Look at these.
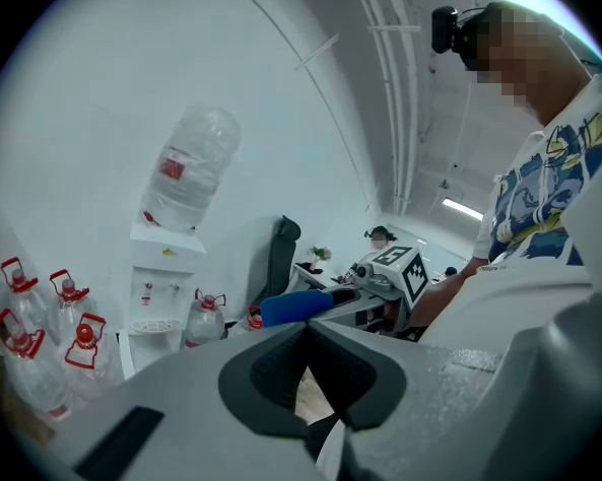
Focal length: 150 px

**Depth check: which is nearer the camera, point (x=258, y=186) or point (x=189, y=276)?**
Point (x=189, y=276).

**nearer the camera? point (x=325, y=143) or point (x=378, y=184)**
Point (x=325, y=143).

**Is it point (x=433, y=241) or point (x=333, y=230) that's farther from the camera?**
Point (x=433, y=241).

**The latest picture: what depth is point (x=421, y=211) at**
3.26 meters.

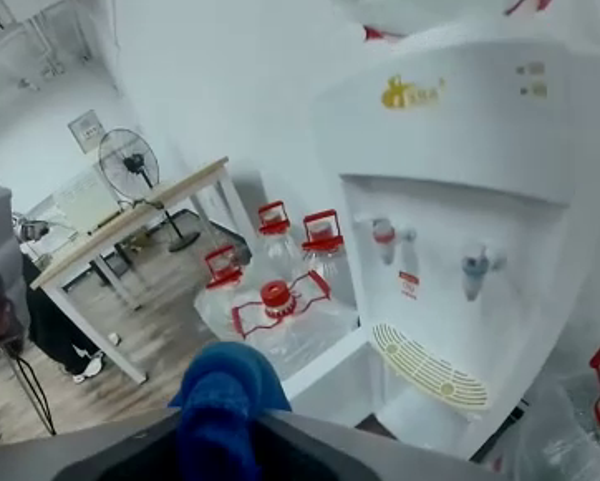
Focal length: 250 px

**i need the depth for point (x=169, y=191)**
0.95 meters.

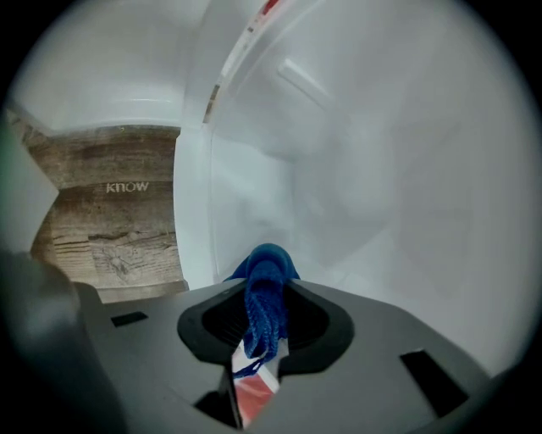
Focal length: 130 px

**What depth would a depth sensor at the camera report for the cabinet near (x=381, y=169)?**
0.13 meters.

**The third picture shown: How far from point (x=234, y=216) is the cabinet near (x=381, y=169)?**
0.22 meters.

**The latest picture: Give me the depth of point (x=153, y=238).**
0.18 meters.

